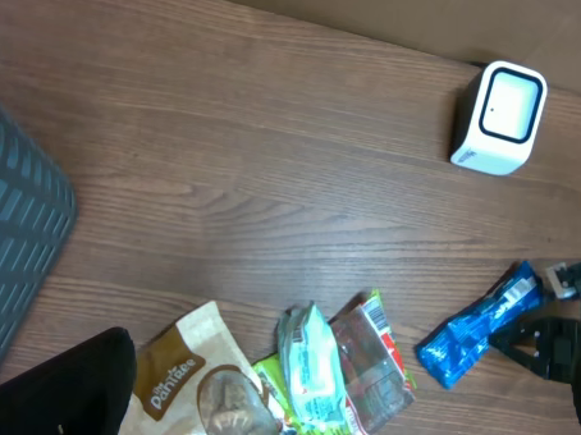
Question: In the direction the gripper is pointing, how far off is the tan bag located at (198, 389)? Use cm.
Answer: About 21.2 cm

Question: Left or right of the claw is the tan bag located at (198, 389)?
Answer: Left

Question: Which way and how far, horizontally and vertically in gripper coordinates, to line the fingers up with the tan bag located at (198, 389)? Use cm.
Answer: 14.4 cm to the left / 26.5 cm down

